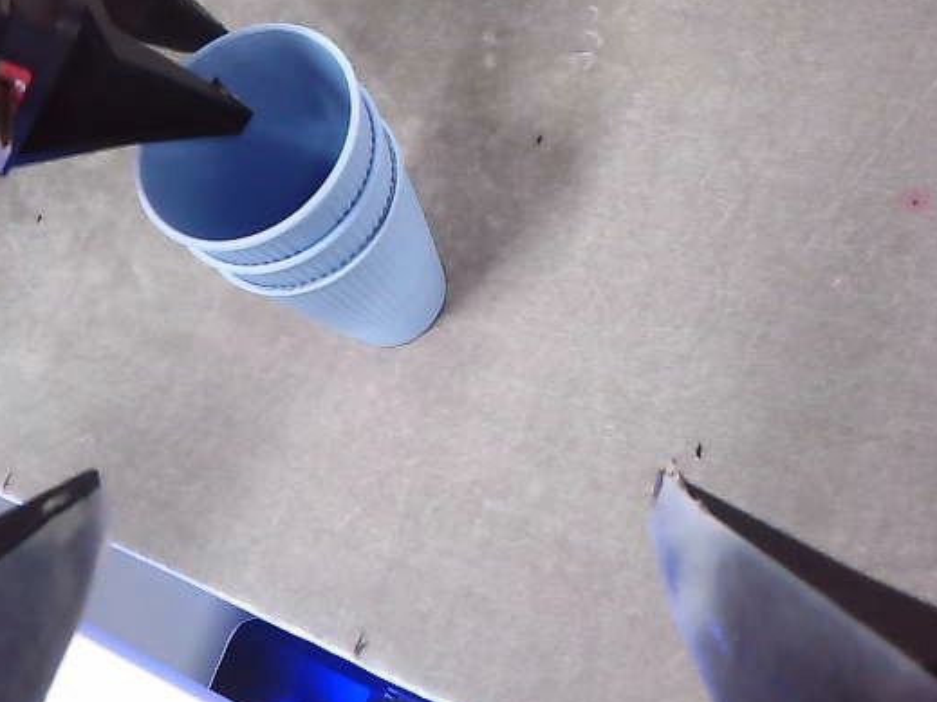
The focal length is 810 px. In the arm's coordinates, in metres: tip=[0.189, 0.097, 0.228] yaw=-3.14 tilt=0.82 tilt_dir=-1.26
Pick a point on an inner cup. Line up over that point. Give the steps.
Inner cup: at (215, 188)
Where the gripper would land: (545, 604)
Gap right in the picture ~ -0.095 m
Gap up in the picture ~ 0.136 m
Picture right, in the arm's axes = (cos(yaw), sin(yaw)) = (cos(-3.14), sin(-3.14)) = (-1.000, -0.002)
Picture up, in the arm's axes = (-sin(yaw), cos(yaw)) = (0.002, -1.000)
Move = gap right * picture right + gap up * picture up = -0.095 * (-1.000, -0.002) + 0.136 * (0.002, -1.000) = (0.095, -0.136) m
Goal = tip + move = (0.189, 0.097) + (0.095, -0.136) = (0.284, -0.039) m
Length of the move = sqrt(0.095**2 + (-0.136)**2) = 0.166 m
Already lined up (within 0.02 m)? 0.166 >= 0.02, so no
